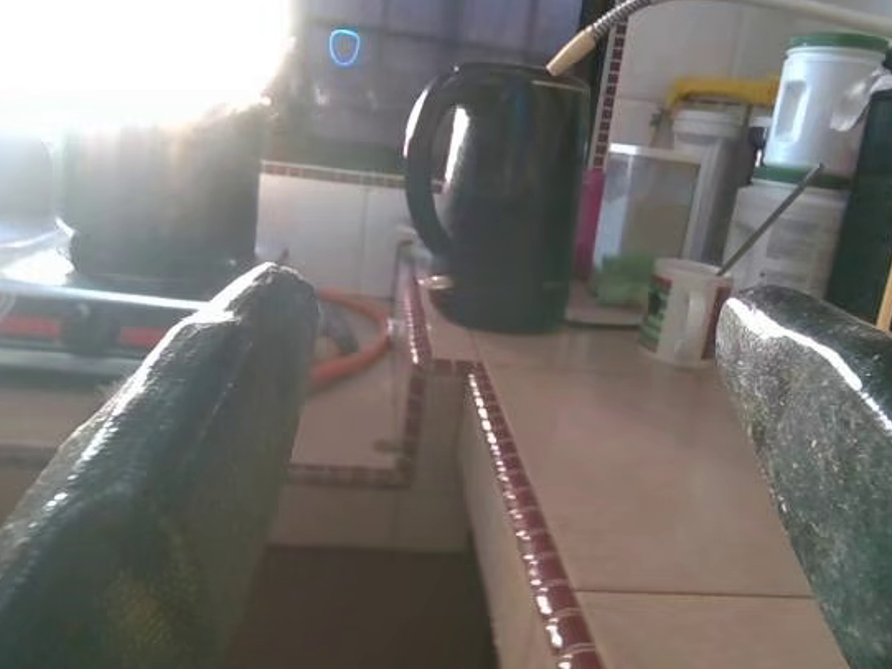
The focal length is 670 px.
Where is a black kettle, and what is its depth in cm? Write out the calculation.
Location: (503, 200)
Endpoints: (473, 329), (503, 64)
Span in pixels = √((503 - 473)² + (329 - 64)²) = 267 px
Real span ≈ 25.5 cm
Depth = focal length × real span / span in pixels = 670 × 25.5 / 267 = 64.0 cm
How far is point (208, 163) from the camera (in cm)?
71.9
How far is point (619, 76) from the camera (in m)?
1.047
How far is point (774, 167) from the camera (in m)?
0.794
